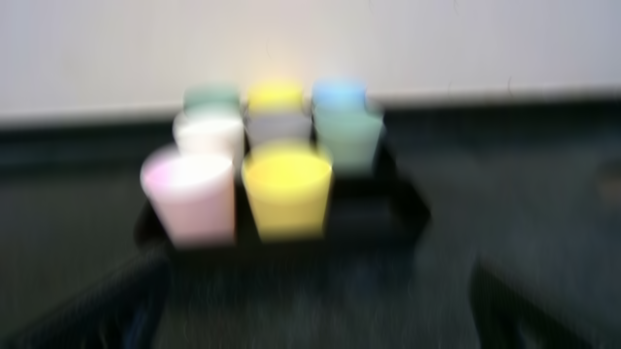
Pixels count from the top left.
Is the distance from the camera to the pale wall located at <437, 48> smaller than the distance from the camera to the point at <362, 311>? No
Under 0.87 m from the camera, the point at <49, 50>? Yes
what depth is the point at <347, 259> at Approx. 0.287 m
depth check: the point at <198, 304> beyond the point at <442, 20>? No
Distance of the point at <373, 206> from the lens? Approx. 0.345 m
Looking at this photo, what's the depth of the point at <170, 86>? Approx. 0.445 m
